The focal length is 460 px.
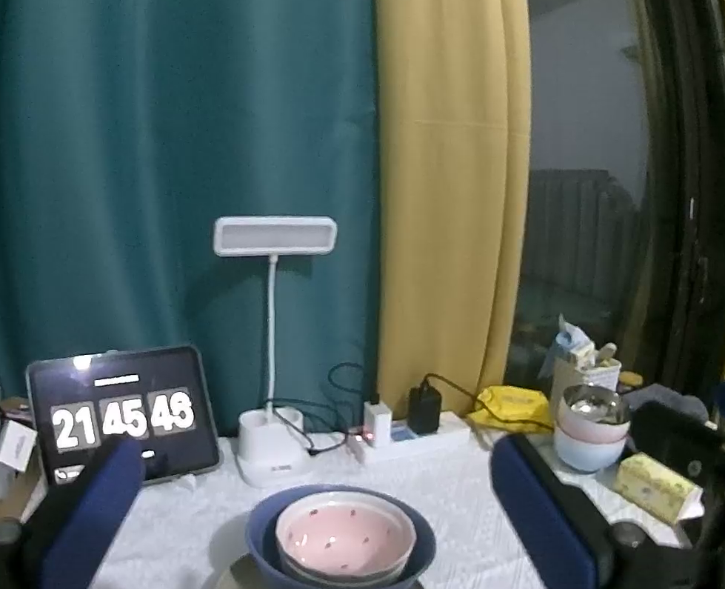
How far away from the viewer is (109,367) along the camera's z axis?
51.8cm

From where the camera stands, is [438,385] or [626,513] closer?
[626,513]

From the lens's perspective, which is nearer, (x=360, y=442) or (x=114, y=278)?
(x=114, y=278)

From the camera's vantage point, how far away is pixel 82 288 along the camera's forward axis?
519 mm

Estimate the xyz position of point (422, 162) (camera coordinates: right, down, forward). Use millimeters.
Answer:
(84, -179, 600)

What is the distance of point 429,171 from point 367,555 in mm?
477

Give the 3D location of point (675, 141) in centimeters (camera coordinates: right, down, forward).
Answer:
(93.7, -45.4, 105.5)

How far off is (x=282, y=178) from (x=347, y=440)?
39.4cm

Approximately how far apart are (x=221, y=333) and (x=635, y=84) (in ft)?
4.79

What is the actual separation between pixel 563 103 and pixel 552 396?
3.009 feet

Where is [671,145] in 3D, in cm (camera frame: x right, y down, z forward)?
(94.1, -44.9, 108.5)

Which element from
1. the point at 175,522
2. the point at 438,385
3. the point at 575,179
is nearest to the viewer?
the point at 175,522

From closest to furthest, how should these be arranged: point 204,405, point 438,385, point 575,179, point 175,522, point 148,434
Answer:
point 175,522 → point 148,434 → point 204,405 → point 438,385 → point 575,179

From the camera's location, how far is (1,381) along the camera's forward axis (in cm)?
53.9

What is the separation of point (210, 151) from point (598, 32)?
1329 mm

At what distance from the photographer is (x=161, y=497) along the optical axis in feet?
1.62

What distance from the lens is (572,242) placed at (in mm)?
1305

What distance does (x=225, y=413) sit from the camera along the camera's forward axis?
2.137ft

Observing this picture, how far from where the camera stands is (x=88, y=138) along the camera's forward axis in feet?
1.57

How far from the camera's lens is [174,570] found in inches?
14.83

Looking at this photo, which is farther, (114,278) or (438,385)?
(438,385)

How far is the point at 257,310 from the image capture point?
602 millimetres

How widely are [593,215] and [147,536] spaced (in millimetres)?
1423
